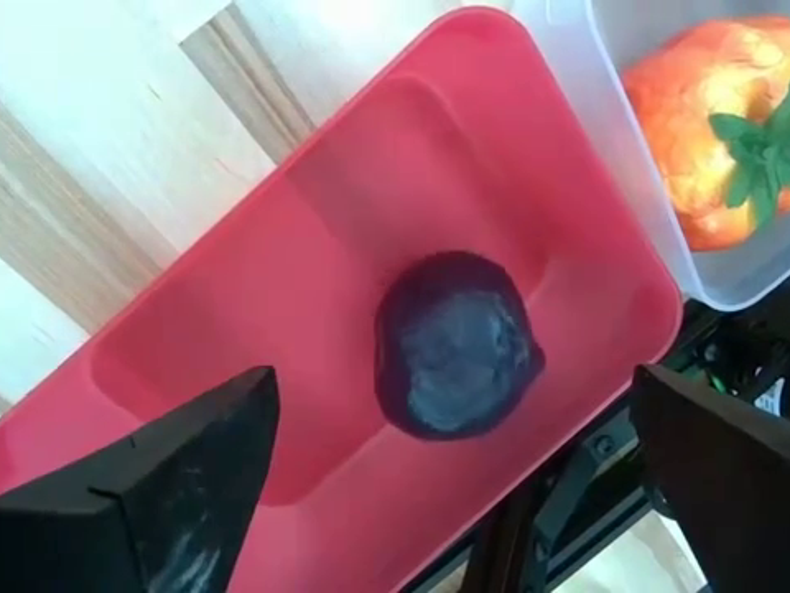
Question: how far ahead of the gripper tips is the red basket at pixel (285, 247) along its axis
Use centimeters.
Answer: 9.6 cm

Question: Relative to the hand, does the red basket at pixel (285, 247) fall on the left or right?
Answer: Left

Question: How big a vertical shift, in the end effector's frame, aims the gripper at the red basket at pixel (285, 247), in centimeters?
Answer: Up 0.4 cm

